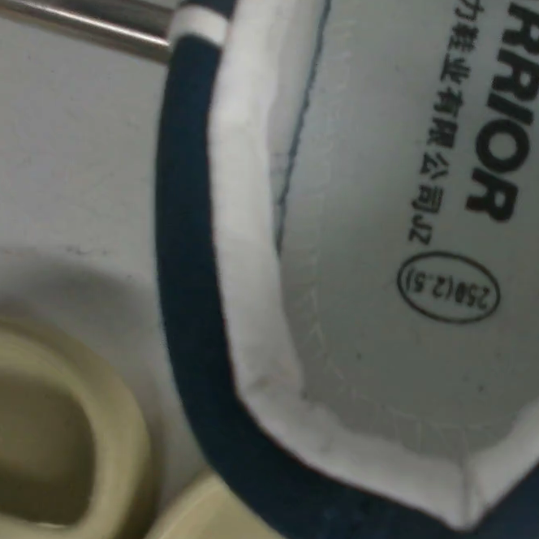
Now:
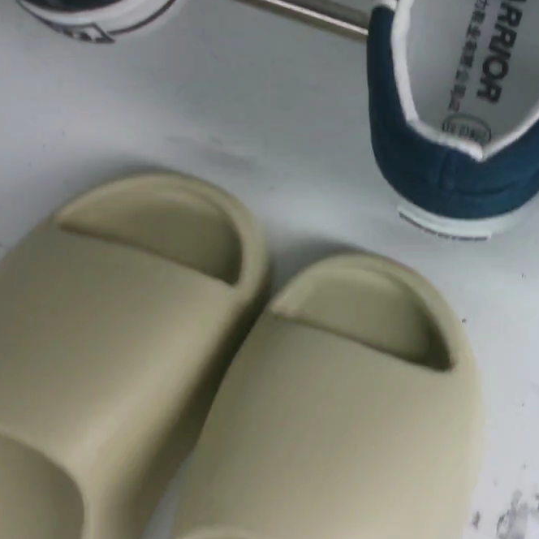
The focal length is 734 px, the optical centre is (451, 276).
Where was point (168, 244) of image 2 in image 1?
out of view
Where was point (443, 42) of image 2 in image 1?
[391, 98]
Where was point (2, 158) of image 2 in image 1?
out of view
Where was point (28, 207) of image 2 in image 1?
out of view
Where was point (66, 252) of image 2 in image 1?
out of view
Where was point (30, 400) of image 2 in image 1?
out of view
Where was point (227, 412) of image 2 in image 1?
out of view
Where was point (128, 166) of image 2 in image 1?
out of view
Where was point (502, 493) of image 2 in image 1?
out of view
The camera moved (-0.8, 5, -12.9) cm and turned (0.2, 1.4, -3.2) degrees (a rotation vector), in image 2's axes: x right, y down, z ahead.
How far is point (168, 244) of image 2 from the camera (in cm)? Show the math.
In image 1: out of view, so can't triangulate
Depth by eye ≈ 32.6 cm
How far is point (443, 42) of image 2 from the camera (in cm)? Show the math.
In image 1: (391, 98)
Lens distortion: small
Without the rotation = (391, 98) rotated by (-0.2, -1.4, 3.2) degrees = (383, 97)
Shift in x = 383 - 443 = -60 px
Pixels from centre = 383 - 451 = -68 px
Depth = (focal length * move right - pixels from centre * move ahead) / shift = (734 * (-0.8) - (-68) * (-12.9)) / (-60) = (-587.2 - 877.2) / (-60) = -1464.4 / (-60) = 24.4 cm
